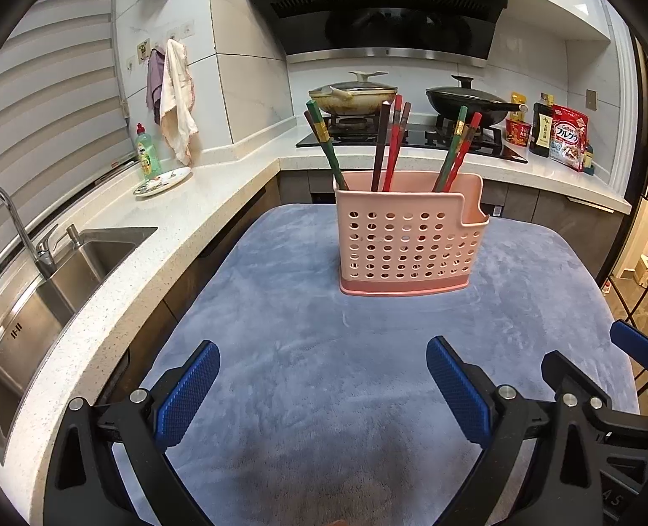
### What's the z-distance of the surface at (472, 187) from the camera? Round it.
11 in

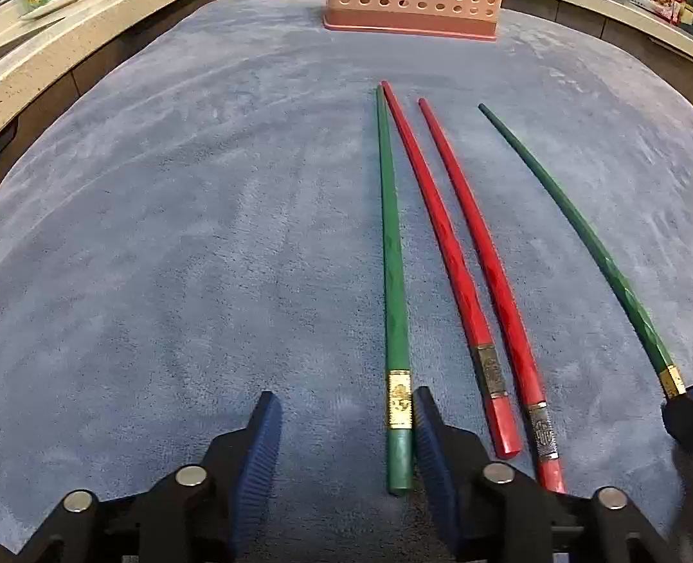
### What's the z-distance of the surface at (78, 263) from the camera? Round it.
6 in

